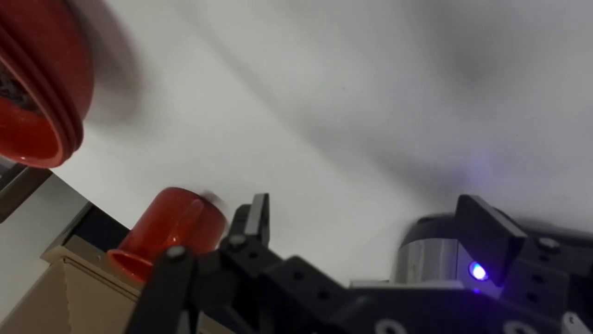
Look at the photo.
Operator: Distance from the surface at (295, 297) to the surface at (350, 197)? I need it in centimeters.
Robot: Roughly 18.3 centimeters.
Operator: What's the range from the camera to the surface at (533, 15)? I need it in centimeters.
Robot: Roughly 13.0 centimeters.
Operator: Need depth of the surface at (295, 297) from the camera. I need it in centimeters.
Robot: Roughly 8.4 centimeters.
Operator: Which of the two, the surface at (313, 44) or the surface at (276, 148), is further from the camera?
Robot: The surface at (276, 148).
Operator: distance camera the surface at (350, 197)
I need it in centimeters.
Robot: Roughly 26.2 centimeters.
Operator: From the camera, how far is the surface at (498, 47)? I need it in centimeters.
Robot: Roughly 14.4 centimeters.
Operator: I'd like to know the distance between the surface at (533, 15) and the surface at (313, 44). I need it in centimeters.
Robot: Roughly 9.3 centimeters.
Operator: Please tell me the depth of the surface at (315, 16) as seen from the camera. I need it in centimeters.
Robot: Roughly 16.2 centimeters.
